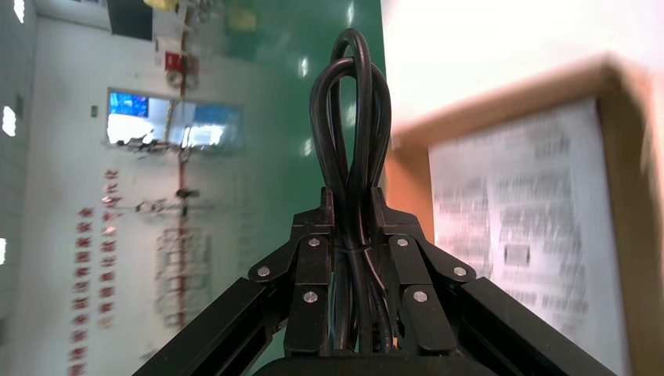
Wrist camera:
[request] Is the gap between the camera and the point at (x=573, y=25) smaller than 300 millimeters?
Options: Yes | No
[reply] Yes
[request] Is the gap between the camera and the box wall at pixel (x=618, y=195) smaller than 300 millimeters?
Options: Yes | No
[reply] Yes
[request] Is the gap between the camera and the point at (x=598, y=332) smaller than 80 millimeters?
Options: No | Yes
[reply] No
